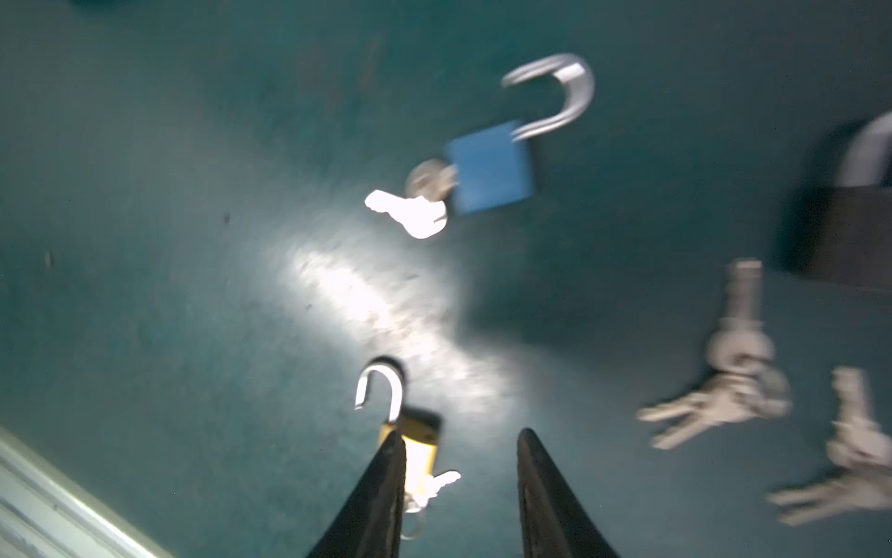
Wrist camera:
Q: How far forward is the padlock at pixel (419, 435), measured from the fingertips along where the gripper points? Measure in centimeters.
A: 2.9 centimeters.
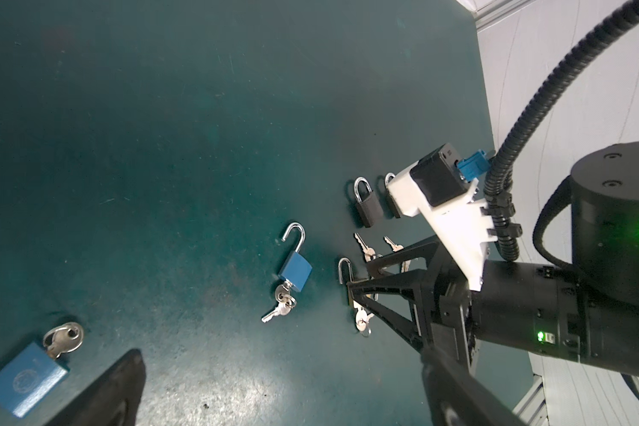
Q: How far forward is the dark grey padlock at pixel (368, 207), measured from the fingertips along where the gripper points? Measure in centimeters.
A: 21.9 centimeters.
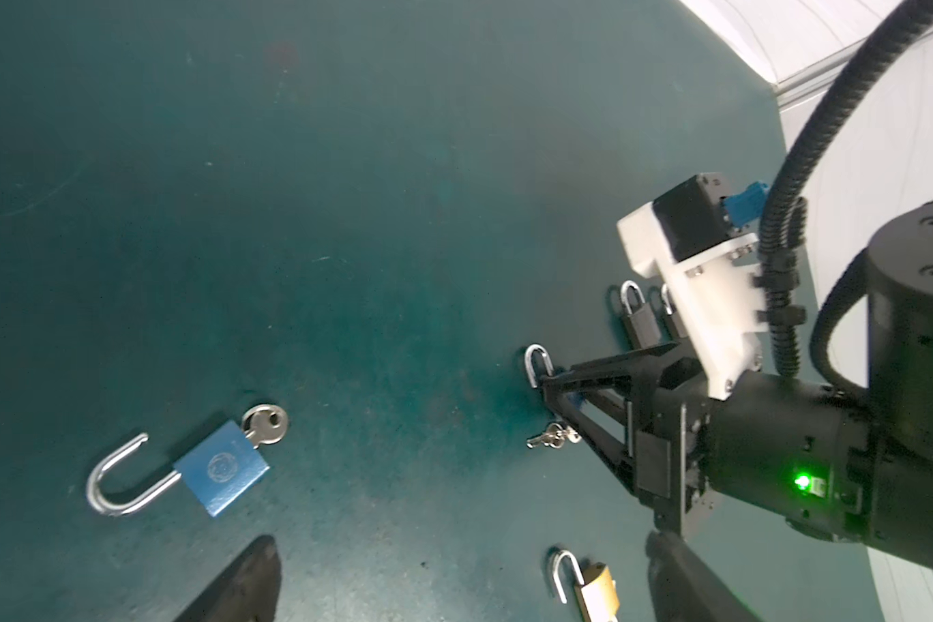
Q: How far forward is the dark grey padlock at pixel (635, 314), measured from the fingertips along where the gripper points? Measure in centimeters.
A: 24.9 centimeters.
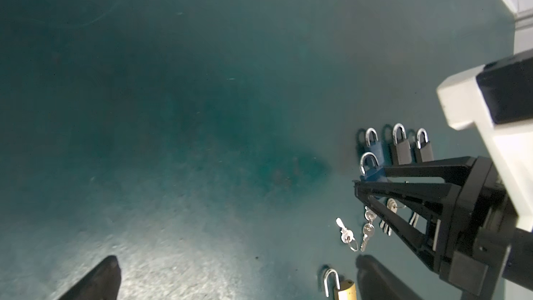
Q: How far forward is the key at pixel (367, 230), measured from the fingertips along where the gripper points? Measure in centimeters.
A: 14.5 centimeters.
